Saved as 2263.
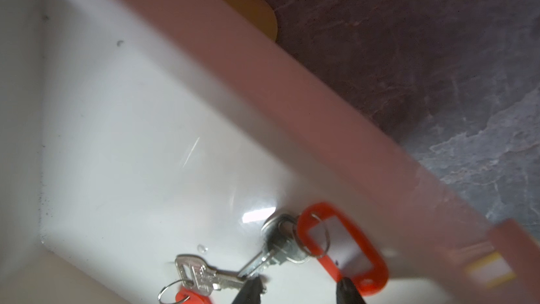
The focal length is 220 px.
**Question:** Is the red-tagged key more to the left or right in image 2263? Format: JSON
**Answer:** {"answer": "right"}

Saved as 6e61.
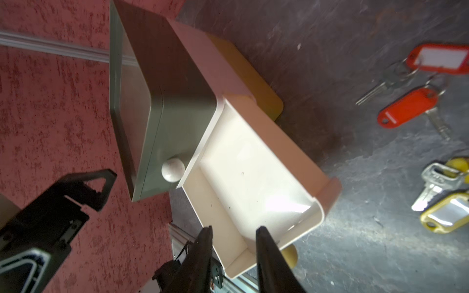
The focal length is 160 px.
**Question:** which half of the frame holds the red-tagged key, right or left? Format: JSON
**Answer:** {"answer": "right"}

